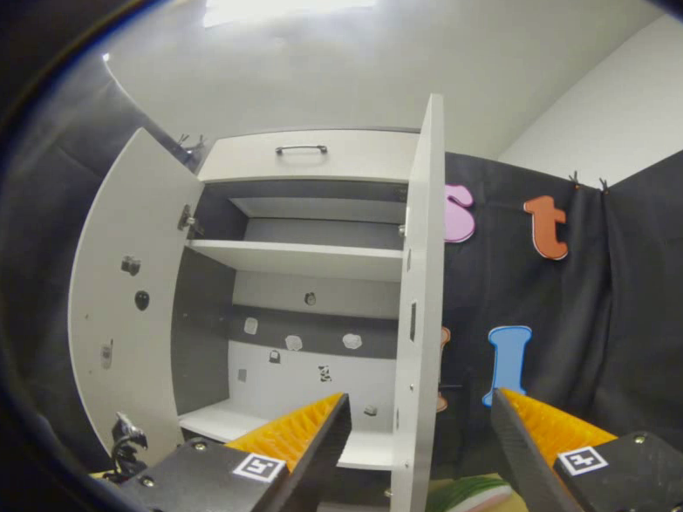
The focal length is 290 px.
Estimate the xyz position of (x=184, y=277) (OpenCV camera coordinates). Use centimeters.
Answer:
(-36.3, 4.5, 56.5)

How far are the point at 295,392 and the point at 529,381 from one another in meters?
0.74

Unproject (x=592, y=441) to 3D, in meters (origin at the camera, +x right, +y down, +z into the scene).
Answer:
(0.086, 0.078, 0.048)

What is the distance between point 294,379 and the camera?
0.74 meters

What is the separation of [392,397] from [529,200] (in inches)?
34.25

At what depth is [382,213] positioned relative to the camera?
0.69 metres

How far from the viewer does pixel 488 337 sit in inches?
27.92

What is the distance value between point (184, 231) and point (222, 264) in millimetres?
220

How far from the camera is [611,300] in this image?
613 millimetres

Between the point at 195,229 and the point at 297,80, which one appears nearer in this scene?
the point at 195,229

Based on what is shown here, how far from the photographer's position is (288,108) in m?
1.73

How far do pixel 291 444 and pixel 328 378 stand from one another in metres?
0.71

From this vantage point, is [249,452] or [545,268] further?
[545,268]

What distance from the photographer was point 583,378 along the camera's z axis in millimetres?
582

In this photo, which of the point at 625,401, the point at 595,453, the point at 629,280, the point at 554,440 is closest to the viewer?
the point at 595,453

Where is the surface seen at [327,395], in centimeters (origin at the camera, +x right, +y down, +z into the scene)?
(-6.3, 44.5, 71.1)

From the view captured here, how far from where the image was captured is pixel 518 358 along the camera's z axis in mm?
671

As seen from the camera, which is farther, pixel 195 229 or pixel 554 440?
pixel 195 229

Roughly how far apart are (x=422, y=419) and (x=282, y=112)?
2.14m

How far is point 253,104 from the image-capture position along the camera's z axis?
5.476 ft

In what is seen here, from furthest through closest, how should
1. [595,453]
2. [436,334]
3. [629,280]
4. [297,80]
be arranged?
[297,80], [629,280], [436,334], [595,453]

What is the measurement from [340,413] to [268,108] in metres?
2.13

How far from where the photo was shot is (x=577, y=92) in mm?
912
